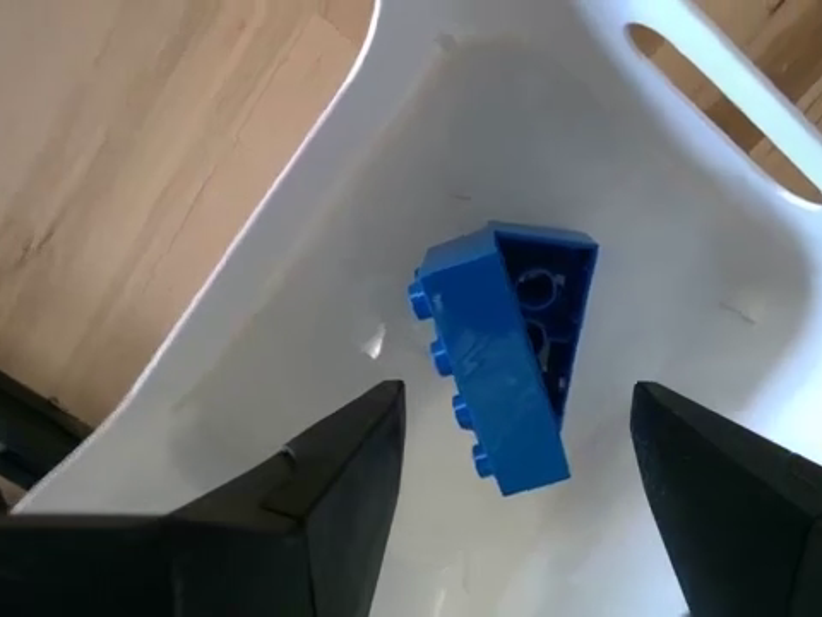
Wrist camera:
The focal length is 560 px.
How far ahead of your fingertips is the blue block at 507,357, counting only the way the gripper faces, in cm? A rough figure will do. 3 centimeters
